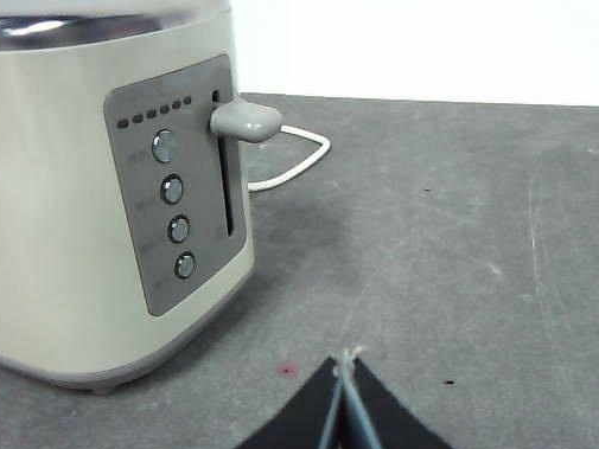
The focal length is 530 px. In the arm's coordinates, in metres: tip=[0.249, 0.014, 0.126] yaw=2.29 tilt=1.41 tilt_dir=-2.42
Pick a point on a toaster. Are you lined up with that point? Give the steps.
Toaster: pixel (109, 242)
Going straight down, the gripper lands: below the picture
Error right in the picture ≈ -0.103 m
Error up in the picture ≈ 0.099 m
Picture right, in the arm's axes = (cos(yaw), sin(yaw)) = (cos(2.29), sin(2.29)) = (-0.659, 0.752)
Picture up, in the arm's axes = (-sin(yaw), cos(yaw)) = (-0.752, -0.659)
Move = error right * picture right + error up * picture up = -0.103 * (-0.659, 0.752) + 0.099 * (-0.752, -0.659) = (-0.007, -0.143) m
New position = tip + move = (0.249, 0.014) + (-0.007, -0.143) = (0.242, -0.129) m
Length of the move = sqrt((-0.007)^2 + (-0.143)^2) = 0.143 m
Lined up (within 0.02 m)? 0.143 >= 0.02, so no
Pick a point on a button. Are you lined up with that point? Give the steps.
Button: pixel (165, 141)
Going straight down, the gripper lands: below the picture
Error right in the picture ≈ -0.083 m
Error up in the picture ≈ 0.128 m
Picture right, in the arm's axes = (cos(yaw), sin(yaw)) = (cos(2.29), sin(2.29)) = (-0.659, 0.752)
Picture up, in the arm's axes = (-sin(yaw), cos(yaw)) = (-0.752, -0.659)
Move = error right * picture right + error up * picture up = -0.083 * (-0.659, 0.752) + 0.128 * (-0.752, -0.659) = (-0.042, -0.147) m
New position = tip + move = (0.249, 0.014) + (-0.042, -0.147) = (0.207, -0.133) m
Length of the move = sqrt((-0.042)^2 + (-0.147)^2) = 0.153 m
Lined up (within 0.02 m)? 0.153 >= 0.02, so no
